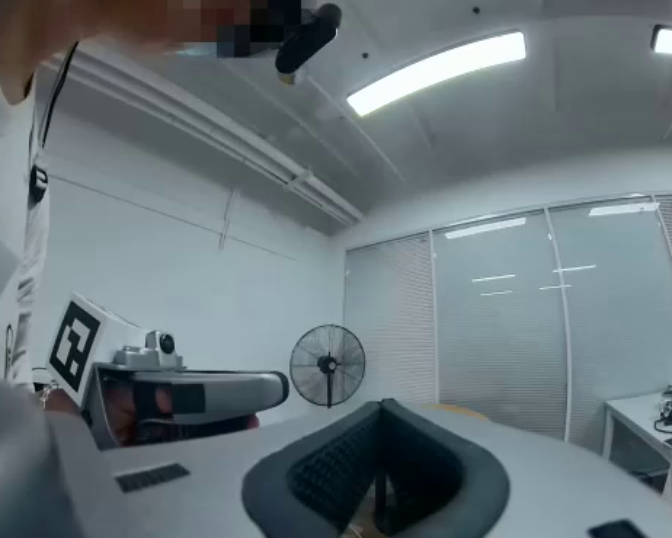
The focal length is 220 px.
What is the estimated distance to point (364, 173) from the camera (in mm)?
2813

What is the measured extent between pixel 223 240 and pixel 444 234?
6.479 ft

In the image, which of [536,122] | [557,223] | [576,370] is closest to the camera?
[576,370]

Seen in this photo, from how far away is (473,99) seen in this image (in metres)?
1.70

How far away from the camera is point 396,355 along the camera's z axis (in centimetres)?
191.5

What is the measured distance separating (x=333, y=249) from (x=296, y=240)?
55.1 centimetres

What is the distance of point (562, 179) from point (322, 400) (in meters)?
3.06

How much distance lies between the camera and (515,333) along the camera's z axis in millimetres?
1293

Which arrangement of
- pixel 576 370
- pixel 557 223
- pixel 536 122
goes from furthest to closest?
1. pixel 536 122
2. pixel 557 223
3. pixel 576 370

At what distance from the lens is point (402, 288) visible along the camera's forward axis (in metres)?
2.06

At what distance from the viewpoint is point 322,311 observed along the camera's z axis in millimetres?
2496

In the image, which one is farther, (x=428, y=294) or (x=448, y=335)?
(x=428, y=294)

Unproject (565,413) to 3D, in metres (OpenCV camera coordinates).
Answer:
(1.629, 1.034, 0.854)

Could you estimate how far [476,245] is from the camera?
5.505 ft

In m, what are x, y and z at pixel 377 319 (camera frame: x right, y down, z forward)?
(0.411, 0.506, 2.153)

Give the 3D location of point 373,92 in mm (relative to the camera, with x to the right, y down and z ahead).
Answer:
(198, -1194, 1284)

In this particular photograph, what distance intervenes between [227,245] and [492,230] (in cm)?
229.4

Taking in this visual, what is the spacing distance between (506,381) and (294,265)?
7.414 feet

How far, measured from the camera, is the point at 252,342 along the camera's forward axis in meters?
1.83

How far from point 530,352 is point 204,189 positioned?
2970mm

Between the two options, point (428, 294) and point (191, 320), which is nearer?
point (191, 320)

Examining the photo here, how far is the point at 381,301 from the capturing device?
7.114ft

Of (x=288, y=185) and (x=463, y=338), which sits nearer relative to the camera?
(x=463, y=338)
